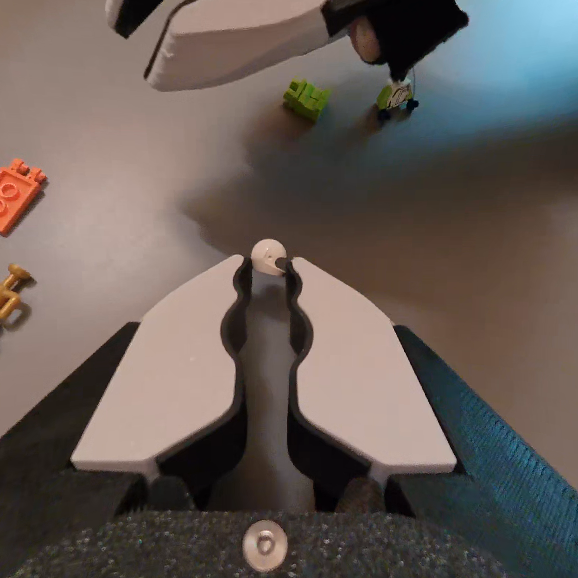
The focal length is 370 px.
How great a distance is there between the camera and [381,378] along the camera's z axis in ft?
0.265

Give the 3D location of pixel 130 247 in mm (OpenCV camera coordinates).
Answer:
(-67, -17, 152)

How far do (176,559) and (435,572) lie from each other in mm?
33

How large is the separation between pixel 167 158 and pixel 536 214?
19.1 cm

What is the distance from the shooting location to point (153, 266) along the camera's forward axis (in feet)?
0.497

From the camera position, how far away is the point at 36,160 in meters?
0.155

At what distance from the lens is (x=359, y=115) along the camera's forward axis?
0.663 ft

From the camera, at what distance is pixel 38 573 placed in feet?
0.145

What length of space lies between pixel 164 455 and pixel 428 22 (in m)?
0.125

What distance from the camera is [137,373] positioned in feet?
0.254

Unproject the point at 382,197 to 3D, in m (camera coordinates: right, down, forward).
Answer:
(0.045, -0.046, 0.188)

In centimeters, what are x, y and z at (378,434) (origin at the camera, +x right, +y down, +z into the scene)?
(1.6, 2.6, 6.9)

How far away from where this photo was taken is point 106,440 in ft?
0.210

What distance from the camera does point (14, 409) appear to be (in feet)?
0.409

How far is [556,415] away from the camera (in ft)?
0.555

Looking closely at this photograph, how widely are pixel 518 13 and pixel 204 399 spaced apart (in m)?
0.328
